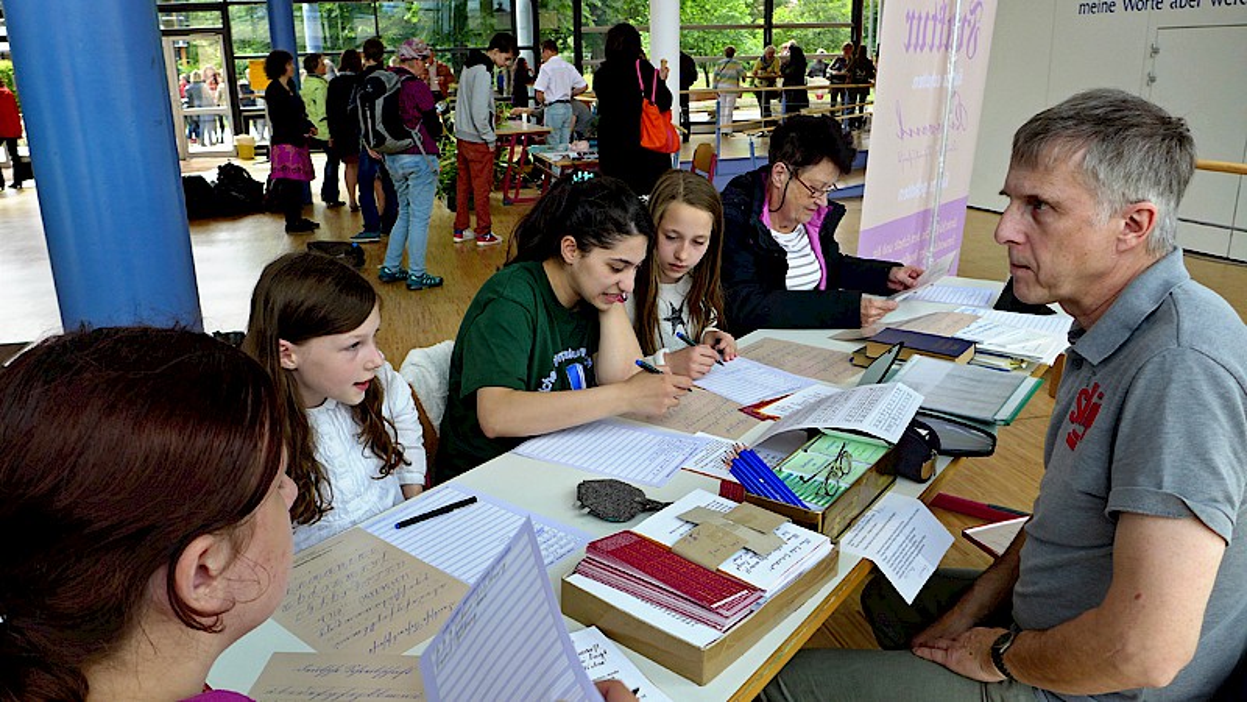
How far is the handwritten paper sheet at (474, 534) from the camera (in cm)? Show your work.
Opposite edges: (389, 509), (566, 574)
Actual size: about 29.4 cm
Size in the image = sqrt((566 - 389)^2 + (574 - 509)^2) = 189 px
Focal length: about 870 px
Distance = focal length * actual size / size in the image = 870 * 29.4 / 189 = 135.3 cm
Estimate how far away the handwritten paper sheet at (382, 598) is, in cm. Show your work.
Opposite edges: (294, 561), (434, 635)
Actual size: about 21.9 cm
Size in the image = sqrt((434 - 294)^2 + (635 - 561)^2) = 158 px
Distance = focal length * actual size / size in the image = 870 * 21.9 / 158 = 120.6 cm
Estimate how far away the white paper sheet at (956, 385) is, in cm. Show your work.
Opposite edges: (892, 377), (1023, 400)
Actual size: about 30.7 cm
Size in the image = sqrt((1023 - 892)^2 + (400 - 377)^2) = 133 px
Distance = focal length * actual size / size in the image = 870 * 30.7 / 133 = 200.8 cm
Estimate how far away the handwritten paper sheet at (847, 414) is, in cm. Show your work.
Opposite edges: (750, 445), (923, 397)
Actual size: about 33.4 cm
Size in the image = sqrt((923 - 750)^2 + (445 - 397)^2) = 180 px
Distance = focal length * actual size / size in the image = 870 * 33.4 / 180 = 161.4 cm
